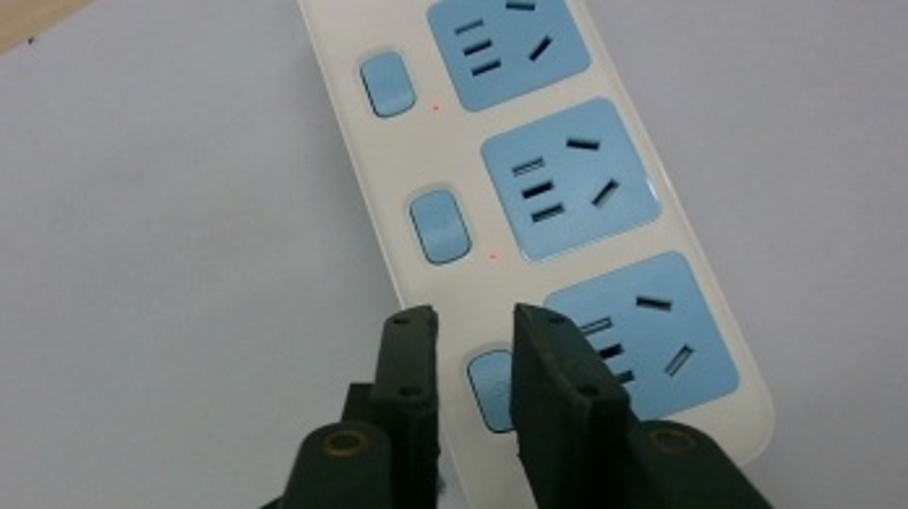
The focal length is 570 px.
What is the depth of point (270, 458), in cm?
16.3
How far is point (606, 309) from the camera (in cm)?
12.9
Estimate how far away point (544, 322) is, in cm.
9.2
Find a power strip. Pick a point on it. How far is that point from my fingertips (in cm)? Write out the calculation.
Where the fingertips would meet: pixel (476, 351), depth ≈ 11.4 cm
Power strip: pixel (525, 207), depth ≈ 13.7 cm
Forward = object depth - fingertip depth = 13.7 - 11.4 = 2.3 cm
Right of the fingertips ≈ 1.4 cm
Down from the fingertips ≈ -3.3 cm
Total distance = √(forward² + right² + down²) = √(2.3² + 1.4² + (-3.3)²) = 4.3 cm
